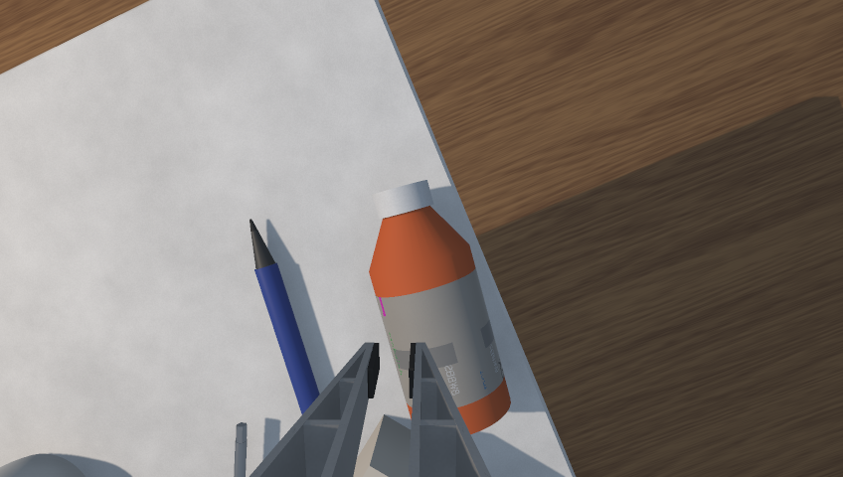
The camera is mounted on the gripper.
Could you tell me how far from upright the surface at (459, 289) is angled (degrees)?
51°
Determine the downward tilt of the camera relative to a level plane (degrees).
83°
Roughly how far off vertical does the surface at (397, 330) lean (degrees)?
48°
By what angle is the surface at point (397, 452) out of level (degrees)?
90°
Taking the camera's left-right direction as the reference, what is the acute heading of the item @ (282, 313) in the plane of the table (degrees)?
74°
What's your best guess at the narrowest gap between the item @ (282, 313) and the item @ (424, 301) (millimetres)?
57 mm
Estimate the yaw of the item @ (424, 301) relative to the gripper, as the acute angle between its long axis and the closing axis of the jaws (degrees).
75°
